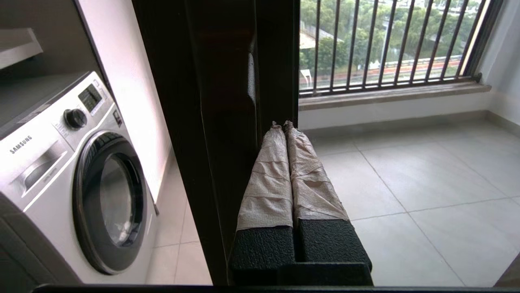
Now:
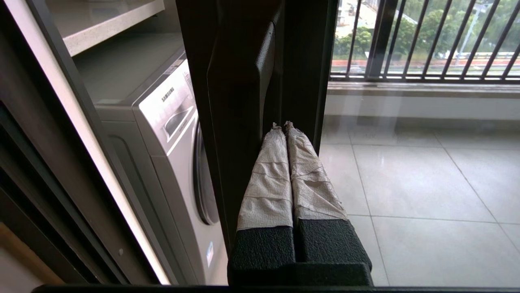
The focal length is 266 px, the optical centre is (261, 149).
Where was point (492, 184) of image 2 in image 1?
[400, 177]
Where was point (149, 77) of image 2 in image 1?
[2, 128]
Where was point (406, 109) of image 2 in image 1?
[323, 120]
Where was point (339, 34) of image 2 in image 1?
hidden
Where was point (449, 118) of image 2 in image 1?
[362, 123]
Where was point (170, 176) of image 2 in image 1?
[35, 231]
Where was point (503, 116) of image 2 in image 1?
[402, 116]
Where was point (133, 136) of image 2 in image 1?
out of view
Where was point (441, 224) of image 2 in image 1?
[361, 223]
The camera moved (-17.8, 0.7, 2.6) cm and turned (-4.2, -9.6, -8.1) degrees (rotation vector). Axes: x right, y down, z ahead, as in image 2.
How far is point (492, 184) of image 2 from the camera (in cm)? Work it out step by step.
Match in image 1: (400, 177)
Lens distortion: small
With the camera's turn undone = (400, 177) rotated by (4.2, 9.6, 8.1) degrees = (456, 184)
Shift in x = 456 - 492 = -36 px
Pixels from centre = 456 - 261 = 195 px
Depth = (focal length * move right - pixels from centre * move ahead) / shift = (266 * (-17.8) - 195 * 2.6) / (-36) = (-4734.8 - 507) / (-36) = -5241.8 / (-36) = 145.6 cm
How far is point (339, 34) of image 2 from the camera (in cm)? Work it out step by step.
Match in image 1: hidden, so can't triangulate
Depth ≈ 159.4 cm
